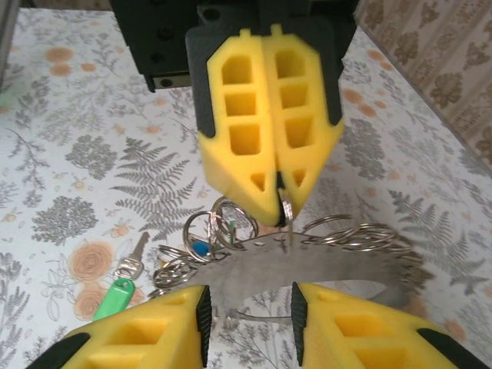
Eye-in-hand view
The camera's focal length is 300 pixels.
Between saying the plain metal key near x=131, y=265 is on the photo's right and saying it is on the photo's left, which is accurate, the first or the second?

the second

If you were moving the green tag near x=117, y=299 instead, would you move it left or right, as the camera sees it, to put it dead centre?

right

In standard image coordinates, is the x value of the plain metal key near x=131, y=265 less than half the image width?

yes

